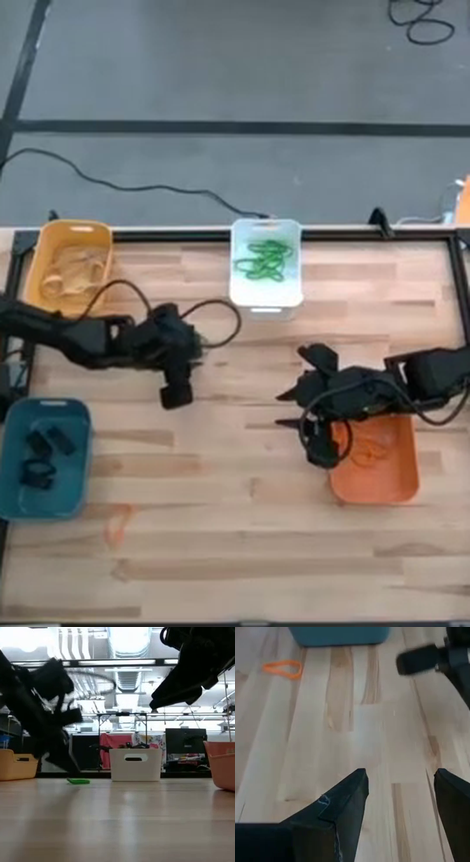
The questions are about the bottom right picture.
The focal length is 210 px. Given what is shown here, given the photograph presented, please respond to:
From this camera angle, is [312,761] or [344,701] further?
[344,701]

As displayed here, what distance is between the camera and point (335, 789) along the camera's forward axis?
0.082 metres

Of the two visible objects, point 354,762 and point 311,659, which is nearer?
point 354,762

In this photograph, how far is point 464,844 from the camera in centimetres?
7.2

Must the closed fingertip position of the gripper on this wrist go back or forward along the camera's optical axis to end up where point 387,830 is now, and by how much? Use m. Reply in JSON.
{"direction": "forward", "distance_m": 0.110}

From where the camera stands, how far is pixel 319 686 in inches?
13.82

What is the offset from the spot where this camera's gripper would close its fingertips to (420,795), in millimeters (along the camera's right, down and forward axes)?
(49, 40, 125)

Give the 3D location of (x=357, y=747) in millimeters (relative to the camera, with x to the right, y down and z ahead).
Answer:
(7, 5, 277)

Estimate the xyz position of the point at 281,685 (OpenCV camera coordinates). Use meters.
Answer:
(-0.113, -0.096, 0.362)

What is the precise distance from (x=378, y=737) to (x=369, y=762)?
39mm

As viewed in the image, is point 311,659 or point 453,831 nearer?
point 453,831

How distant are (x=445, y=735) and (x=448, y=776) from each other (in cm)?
20.2

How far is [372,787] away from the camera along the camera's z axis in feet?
0.803

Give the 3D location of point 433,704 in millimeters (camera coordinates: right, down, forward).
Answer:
(121, -59, 302)

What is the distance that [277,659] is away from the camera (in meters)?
0.402

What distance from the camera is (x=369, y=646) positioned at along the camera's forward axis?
0.400m

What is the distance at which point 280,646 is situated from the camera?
42.6cm

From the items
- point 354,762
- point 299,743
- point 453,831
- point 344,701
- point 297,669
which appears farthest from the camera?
point 297,669

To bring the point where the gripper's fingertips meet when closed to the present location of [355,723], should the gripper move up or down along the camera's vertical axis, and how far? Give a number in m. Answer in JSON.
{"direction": "up", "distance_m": 0.047}

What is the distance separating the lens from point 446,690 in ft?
1.035

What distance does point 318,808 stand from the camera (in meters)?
0.067

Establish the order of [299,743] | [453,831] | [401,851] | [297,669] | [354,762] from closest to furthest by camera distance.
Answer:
[453,831] < [401,851] < [354,762] < [299,743] < [297,669]

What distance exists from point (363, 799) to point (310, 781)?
0.174 m

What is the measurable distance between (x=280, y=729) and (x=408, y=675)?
187mm

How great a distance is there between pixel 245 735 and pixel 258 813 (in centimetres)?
11.7

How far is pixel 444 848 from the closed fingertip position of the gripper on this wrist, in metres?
0.141

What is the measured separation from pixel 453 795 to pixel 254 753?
27.0 centimetres
